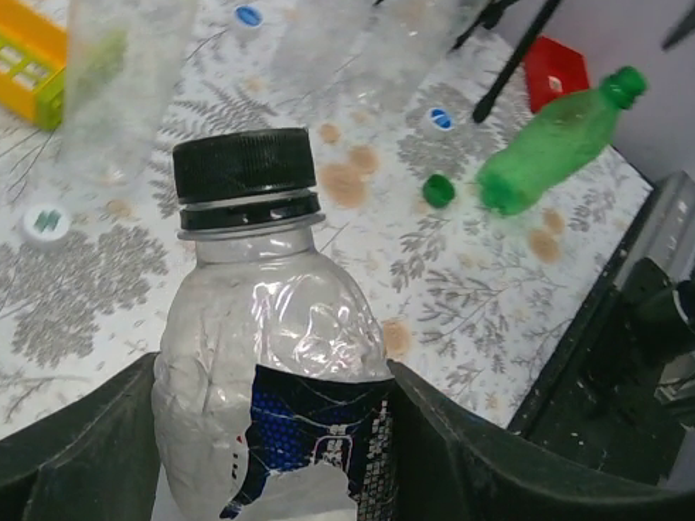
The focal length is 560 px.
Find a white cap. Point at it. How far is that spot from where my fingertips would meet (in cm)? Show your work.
Where the fingertips would meet: pixel (276, 371), depth: about 14.9 cm
White cap: pixel (46, 224), depth: about 35.7 cm
Forward = object depth - fingertip depth = 35.7 - 14.9 = 20.8 cm
Right of the fingertips: about -15.1 cm
Down from the fingertips: about -6.9 cm
Distance = sqrt(forward^2 + right^2 + down^2) = sqrt(20.8^2 + (-15.1)^2 + (-6.9)^2) = 26.6 cm
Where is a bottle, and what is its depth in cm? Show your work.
Location: (568, 135)
Edges: (538, 113), (585, 164)
Size in the image = sqrt((585 - 538)^2 + (164 - 113)^2) = 69 px
True size: about 5.9 cm
Distance from the camera = focal length * true size / size in the image = 560 * 5.9 / 69 = 47.9 cm
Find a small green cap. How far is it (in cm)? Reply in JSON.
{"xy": [624, 85], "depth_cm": 42.0}
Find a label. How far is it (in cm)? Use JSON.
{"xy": [310, 422], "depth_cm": 10.4}
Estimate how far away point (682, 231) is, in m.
0.651
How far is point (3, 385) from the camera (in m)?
0.321
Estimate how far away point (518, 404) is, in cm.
45.5
